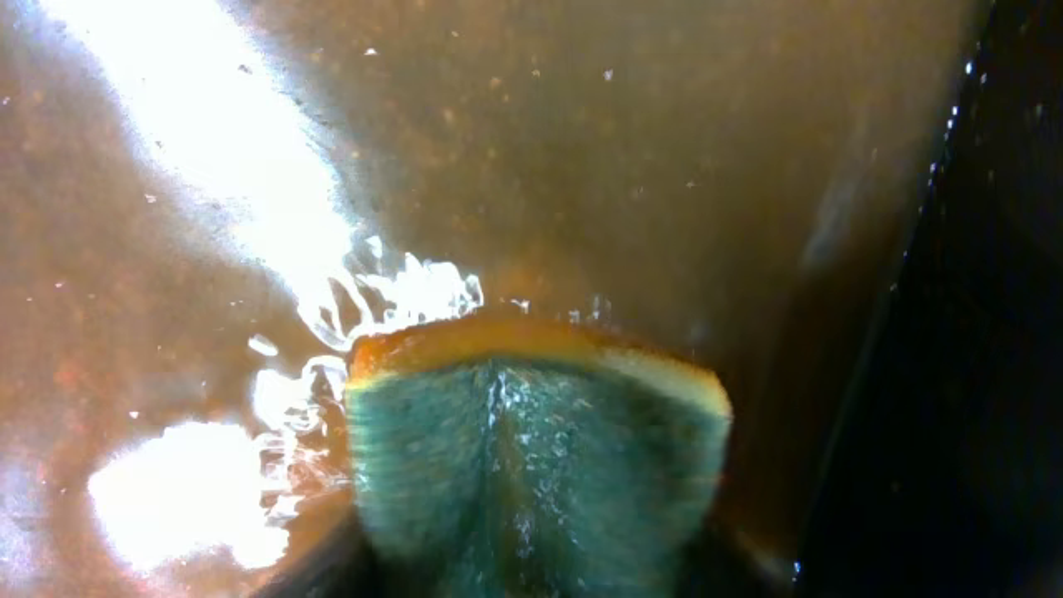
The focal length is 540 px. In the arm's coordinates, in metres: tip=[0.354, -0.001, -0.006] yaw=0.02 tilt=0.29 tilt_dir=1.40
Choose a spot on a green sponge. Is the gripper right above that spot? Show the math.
Green sponge: pixel (532, 467)
Spot straight below the gripper: (527, 491)
Offset right in the image ≈ 0.001 m
Offset up in the image ≈ 0.006 m
Image right, in the arm's axes = (cos(yaw), sin(yaw)) = (cos(0.02), sin(0.02)) = (1.000, 0.020)
Image up, in the arm's axes = (-sin(yaw), cos(yaw)) = (-0.020, 1.000)
Move = offset right × image right + offset up × image up = 0.001 × (1.000, 0.020) + 0.006 × (-0.020, 1.000) = (0.001, 0.006) m
Target = tip + move = (0.354, -0.001) + (0.001, 0.006) = (0.355, 0.005) m
Distance to move = √(0.001² + 0.006²) = 0.006 m
Lined up (within 0.02 m)? 0.006 < 0.02, so yes
